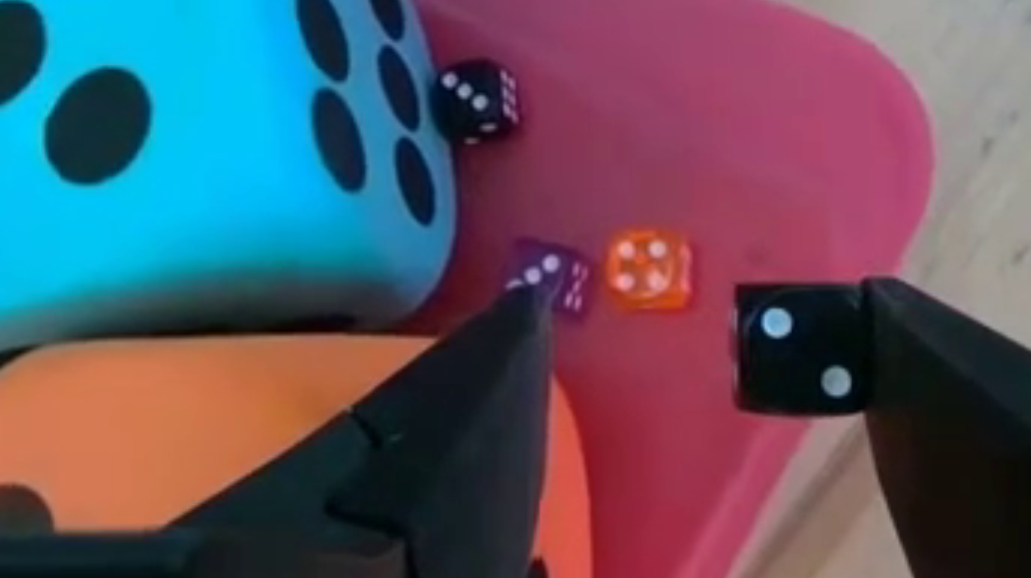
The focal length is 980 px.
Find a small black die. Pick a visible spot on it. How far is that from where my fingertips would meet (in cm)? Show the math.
Where the fingertips would meet: at (723, 341), depth ≈ 10.9 cm
Small black die: at (472, 100), depth ≈ 19.8 cm
Forward = object depth - fingertip depth = 19.8 - 10.9 = 8.9 cm
Right of the fingertips ≈ -4.2 cm
Down from the fingertips ≈ -3.4 cm
Total distance = sqrt(forward^2 + right^2 + down^2) = sqrt(8.9^2 + (-4.2)^2 + (-3.4)^2) = 10.4 cm
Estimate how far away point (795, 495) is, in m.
0.180
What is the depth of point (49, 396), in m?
0.127
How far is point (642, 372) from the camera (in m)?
0.190
